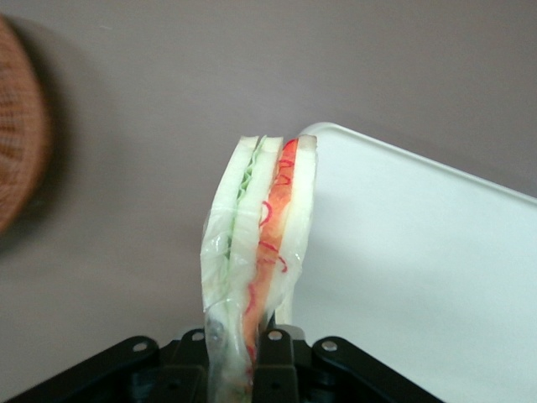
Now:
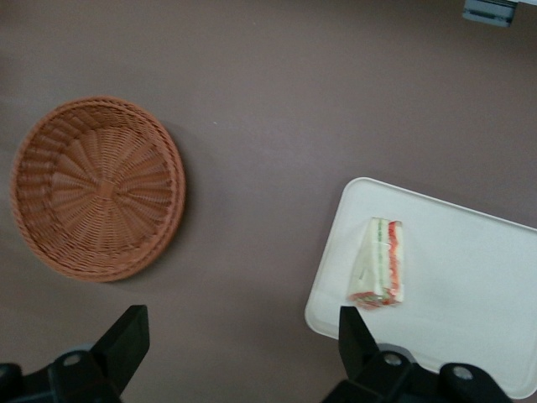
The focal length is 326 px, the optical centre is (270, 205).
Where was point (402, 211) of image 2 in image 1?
[382, 178]
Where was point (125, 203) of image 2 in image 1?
out of view
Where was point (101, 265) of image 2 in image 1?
out of view
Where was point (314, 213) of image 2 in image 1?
hidden
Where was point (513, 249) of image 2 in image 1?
out of view
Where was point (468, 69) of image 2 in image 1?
out of view
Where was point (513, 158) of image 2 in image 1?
out of view
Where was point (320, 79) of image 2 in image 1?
out of view
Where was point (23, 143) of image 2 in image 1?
out of view
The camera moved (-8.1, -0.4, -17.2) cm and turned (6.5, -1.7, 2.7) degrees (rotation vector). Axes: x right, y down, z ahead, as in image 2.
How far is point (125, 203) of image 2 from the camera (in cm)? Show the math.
Same point in image 1: out of view, so can't triangulate
Depth: about 54.7 cm
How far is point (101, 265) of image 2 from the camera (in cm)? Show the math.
Same point in image 1: out of view, so can't triangulate
Depth: about 52.6 cm
